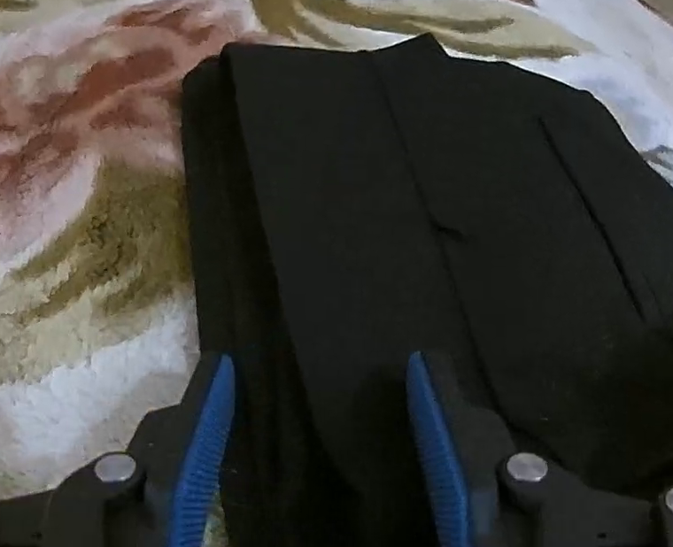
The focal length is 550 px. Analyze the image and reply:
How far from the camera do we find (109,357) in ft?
0.45

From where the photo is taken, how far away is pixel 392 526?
0.364 ft

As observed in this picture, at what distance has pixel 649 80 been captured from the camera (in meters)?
0.33

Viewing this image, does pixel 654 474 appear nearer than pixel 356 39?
Yes

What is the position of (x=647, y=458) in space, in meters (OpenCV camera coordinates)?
(0.089, 0.054, 0.131)

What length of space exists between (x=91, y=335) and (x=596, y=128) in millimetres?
210

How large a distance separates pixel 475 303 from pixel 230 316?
65 millimetres

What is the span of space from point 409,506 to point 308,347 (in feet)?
0.14

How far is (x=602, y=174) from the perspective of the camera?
7.48 inches

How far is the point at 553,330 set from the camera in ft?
0.47

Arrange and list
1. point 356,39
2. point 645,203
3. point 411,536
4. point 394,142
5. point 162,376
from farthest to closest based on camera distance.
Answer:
point 356,39 → point 645,203 → point 394,142 → point 162,376 → point 411,536

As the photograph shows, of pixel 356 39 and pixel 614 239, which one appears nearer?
pixel 614 239

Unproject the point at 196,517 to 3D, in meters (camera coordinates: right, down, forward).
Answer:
(-0.022, 0.039, 0.078)

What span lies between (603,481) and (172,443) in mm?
111

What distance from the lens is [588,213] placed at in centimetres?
17.3

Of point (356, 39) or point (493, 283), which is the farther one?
point (356, 39)

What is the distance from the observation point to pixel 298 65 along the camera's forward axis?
175 mm

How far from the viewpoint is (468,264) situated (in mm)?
147

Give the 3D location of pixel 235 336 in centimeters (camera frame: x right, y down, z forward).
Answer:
(-2.5, 1.6, 13.5)

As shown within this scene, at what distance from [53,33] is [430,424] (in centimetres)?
26.2

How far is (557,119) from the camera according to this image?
0.20 m

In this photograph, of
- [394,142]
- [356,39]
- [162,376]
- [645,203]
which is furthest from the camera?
[356,39]

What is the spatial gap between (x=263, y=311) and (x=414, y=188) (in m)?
0.06
